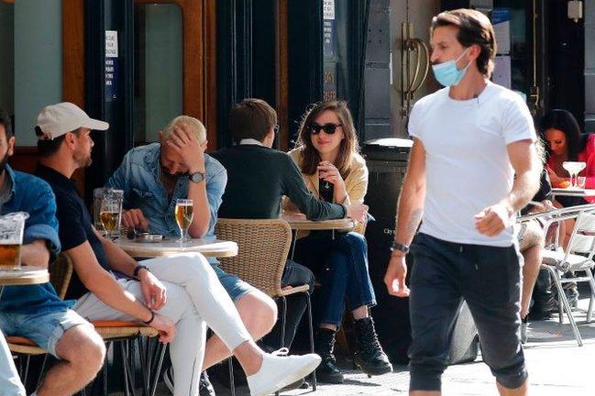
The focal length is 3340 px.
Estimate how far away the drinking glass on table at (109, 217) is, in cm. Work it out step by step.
Edges: (112, 191), (109, 237)
Actual span ≈ 21.7 cm
Apparent span = √((112 - 109)² + (237 - 191)²) = 46 px
Distance = focal length × actual span / apparent span = 3340 × 21.7 / 46 = 1575.6 cm
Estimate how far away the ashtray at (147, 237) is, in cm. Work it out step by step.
Edges: (135, 237), (163, 238)
Actual span ≈ 13.7 cm
Apparent span = √((163 - 135)² + (238 - 237)²) = 28 px
Distance = focal length × actual span / apparent span = 3340 × 13.7 / 28 = 1634.2 cm
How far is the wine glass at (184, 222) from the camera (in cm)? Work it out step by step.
Edges: (183, 199), (183, 240)
Actual span ≈ 19.1 cm
Apparent span = 240 - 199 = 41 px
Distance = focal length × actual span / apparent span = 3340 × 19.1 / 41 = 1556.0 cm
